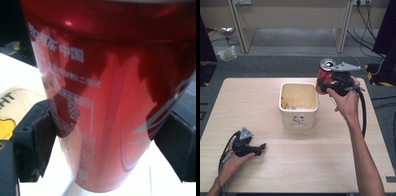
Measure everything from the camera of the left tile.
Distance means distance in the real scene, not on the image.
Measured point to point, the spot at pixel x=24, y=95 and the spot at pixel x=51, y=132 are 20cm apart.
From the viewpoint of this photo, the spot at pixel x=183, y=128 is 8cm away.
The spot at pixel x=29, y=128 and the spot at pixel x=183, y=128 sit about 6cm from each other.
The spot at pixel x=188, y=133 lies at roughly 7cm from the camera.
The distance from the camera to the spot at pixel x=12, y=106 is 27cm.
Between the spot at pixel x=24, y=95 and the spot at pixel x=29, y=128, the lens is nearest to the spot at pixel x=29, y=128.
